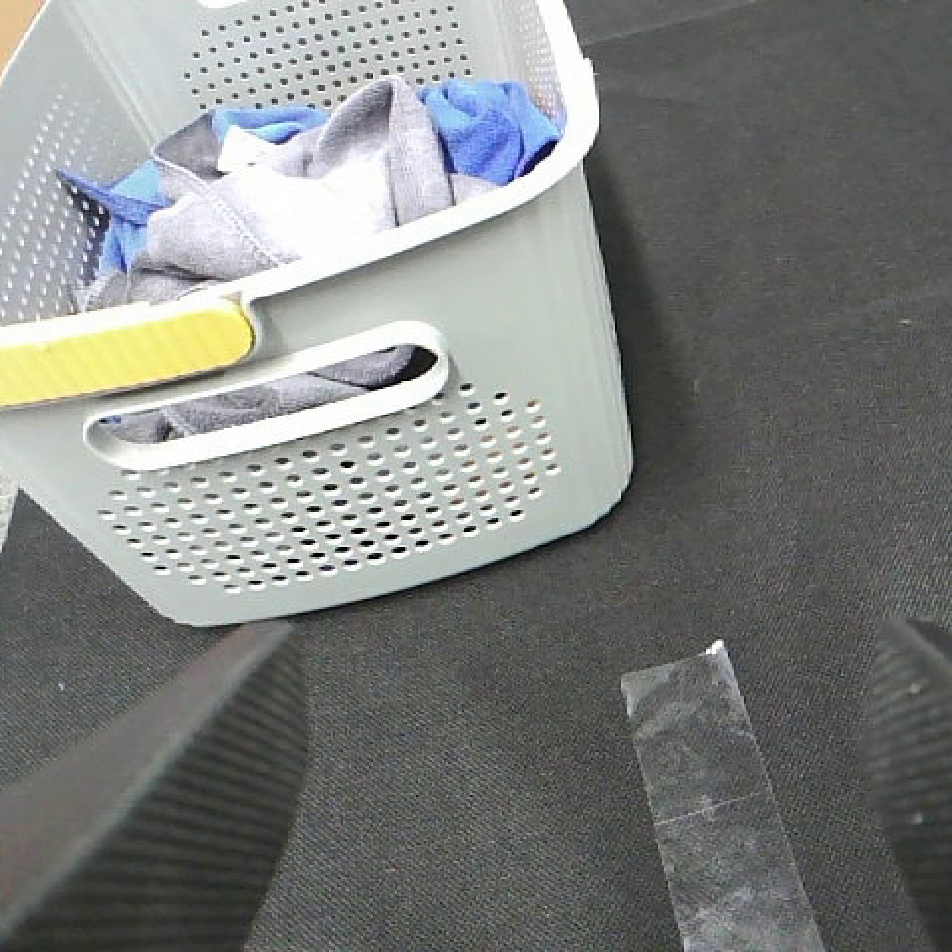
| distance, fingertips to the grey perforated basket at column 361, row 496 (centimetres) | 27.2 |
| tool tip to the bright blue cloth at column 494, row 129 (centimetres) | 43.2 |
